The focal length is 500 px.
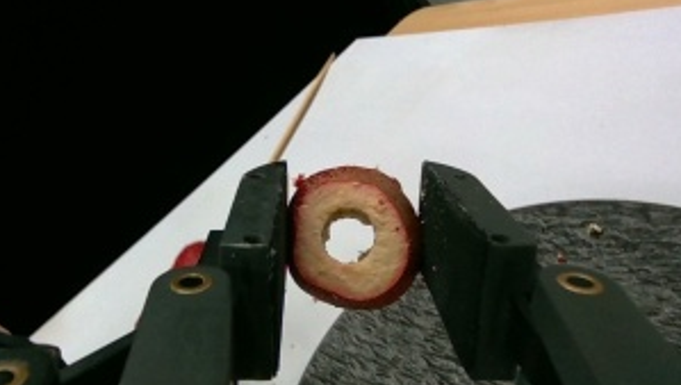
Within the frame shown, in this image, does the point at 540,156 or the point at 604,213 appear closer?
the point at 604,213

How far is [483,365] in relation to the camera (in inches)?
3.12

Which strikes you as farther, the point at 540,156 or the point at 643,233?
the point at 540,156

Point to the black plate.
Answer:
[650,285]

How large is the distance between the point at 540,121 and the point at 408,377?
0.609ft

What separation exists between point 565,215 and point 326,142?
24.8 cm

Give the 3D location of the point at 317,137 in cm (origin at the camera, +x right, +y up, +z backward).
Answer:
(-2.2, 5.1, -45.8)

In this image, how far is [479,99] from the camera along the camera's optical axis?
1.217 ft

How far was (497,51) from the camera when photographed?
40.9cm

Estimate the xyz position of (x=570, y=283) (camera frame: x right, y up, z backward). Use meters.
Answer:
(0.032, -0.013, -0.072)

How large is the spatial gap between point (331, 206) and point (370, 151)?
0.298 m

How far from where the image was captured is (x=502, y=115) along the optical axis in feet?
1.126

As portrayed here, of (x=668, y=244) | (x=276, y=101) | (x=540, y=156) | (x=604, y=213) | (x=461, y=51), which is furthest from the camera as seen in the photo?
(x=276, y=101)

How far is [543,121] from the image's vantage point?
1.037ft

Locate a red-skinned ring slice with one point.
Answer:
[354,238]

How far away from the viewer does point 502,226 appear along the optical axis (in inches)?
3.05

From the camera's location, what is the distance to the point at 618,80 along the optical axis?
0.309 meters

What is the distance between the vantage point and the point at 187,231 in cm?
45.3

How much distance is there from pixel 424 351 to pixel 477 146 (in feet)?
0.513
